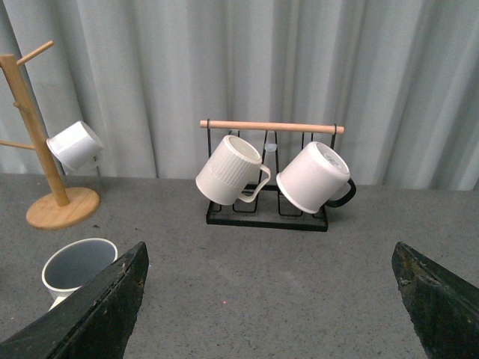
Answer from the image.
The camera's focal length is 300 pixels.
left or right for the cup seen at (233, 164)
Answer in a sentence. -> Horizontally, the cup seen at (233, 164) is offset from the gripper to the left.
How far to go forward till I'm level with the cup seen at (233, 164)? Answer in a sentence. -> Counting only the direction the gripper points, the cup seen at (233, 164) is ahead of the jaw tips by 35.1 cm.
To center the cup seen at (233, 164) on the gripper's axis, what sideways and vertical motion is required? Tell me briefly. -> It's 1.9 cm left and 14.2 cm down.
